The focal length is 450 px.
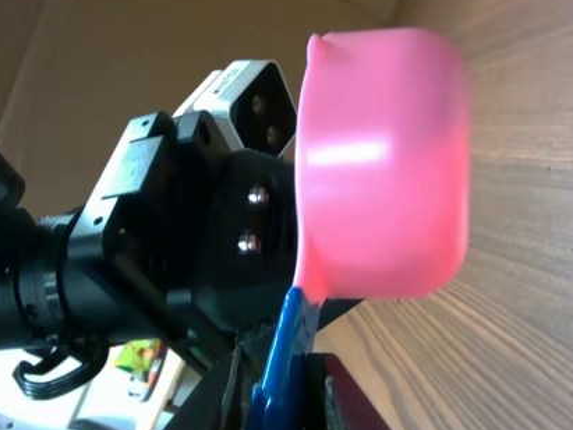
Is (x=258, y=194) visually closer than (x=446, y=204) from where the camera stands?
No

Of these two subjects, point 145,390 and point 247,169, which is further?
point 145,390

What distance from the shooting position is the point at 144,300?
145 mm

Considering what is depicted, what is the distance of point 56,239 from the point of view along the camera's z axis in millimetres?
172

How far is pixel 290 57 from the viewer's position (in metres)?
0.874

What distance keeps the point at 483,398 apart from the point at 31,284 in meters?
0.320

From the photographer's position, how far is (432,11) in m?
0.720

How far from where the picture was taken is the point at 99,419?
208.2 cm

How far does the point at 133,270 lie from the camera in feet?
0.446

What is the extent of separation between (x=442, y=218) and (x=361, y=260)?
20 millimetres

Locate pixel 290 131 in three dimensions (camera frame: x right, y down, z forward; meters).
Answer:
(0.002, -0.040, 0.220)

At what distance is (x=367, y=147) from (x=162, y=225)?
7.5 cm

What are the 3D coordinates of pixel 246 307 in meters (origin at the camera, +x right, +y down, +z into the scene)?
(-0.013, 0.029, 0.140)

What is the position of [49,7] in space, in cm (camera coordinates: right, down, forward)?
(-42.0, -36.7, 78.1)

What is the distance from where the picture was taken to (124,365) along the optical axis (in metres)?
2.362

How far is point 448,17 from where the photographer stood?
0.662 meters

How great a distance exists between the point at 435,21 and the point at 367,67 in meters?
0.686

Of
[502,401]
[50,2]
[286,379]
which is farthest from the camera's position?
[50,2]

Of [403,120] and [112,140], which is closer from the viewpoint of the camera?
[403,120]

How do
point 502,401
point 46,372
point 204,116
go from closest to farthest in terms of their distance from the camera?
1. point 204,116
2. point 46,372
3. point 502,401

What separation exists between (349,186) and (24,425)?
41.6 centimetres

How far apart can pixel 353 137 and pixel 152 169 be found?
7.1 cm

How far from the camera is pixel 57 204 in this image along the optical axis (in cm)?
84.3
